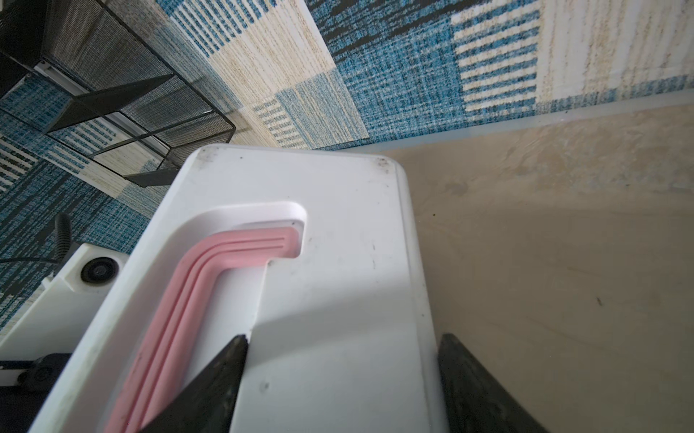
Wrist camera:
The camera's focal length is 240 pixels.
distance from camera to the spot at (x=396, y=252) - 0.113m
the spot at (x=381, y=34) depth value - 0.272m
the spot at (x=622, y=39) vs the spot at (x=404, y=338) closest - the spot at (x=404, y=338)
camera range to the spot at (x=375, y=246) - 0.115m
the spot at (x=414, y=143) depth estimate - 0.342m
